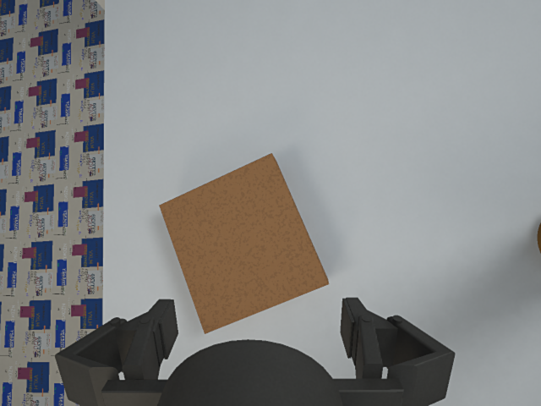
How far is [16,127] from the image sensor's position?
5.007 ft

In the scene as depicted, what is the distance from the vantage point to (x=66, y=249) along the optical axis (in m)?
1.403

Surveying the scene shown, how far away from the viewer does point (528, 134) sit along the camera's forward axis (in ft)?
1.116

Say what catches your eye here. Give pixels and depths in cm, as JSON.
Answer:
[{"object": "box", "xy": [242, 244], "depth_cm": 34.2}]

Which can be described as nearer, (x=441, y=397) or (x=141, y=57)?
(x=441, y=397)

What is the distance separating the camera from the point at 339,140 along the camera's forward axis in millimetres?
376

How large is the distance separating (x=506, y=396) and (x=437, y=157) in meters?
0.271

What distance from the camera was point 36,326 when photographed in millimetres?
1384

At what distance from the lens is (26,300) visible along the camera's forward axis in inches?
55.44

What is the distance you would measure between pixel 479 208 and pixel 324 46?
27.9cm

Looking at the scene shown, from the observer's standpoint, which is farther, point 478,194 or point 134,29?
point 134,29

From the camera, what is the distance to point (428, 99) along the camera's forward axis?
0.363 meters

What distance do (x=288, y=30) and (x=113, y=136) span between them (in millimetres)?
291

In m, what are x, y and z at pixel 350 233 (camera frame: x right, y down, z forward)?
(0.098, 0.037, 0.361)

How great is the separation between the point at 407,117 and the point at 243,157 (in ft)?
0.701

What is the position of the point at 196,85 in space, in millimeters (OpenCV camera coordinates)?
(-105, -166, 417)

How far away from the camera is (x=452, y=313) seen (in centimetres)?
33.4

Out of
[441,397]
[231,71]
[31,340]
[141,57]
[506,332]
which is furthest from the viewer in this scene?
[31,340]
